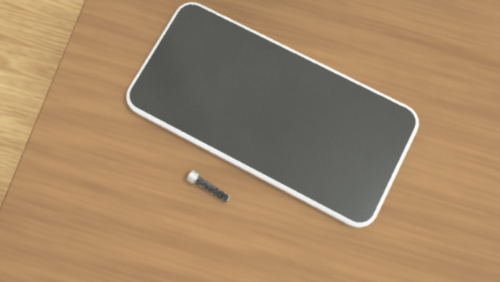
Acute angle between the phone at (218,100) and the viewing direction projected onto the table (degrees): 61 deg
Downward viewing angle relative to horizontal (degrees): 76 deg
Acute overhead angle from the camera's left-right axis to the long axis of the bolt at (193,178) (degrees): 32 deg
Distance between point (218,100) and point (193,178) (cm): 4.8 cm
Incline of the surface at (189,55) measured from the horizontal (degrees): 0 deg
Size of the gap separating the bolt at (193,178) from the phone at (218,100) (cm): 1.3 cm
